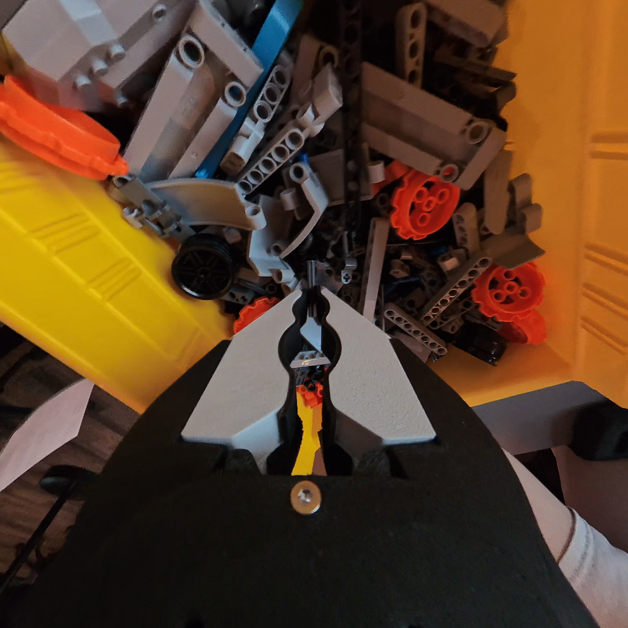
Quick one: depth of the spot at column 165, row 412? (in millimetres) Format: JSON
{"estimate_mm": 71}
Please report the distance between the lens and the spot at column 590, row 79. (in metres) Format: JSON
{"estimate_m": 0.090}
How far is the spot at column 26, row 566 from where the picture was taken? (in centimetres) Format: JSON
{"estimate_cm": 250.9}
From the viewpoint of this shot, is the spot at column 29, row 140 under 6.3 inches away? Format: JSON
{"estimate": true}
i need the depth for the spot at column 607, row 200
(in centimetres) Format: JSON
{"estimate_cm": 10.4}
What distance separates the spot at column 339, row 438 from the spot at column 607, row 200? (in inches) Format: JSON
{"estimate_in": 5.4}
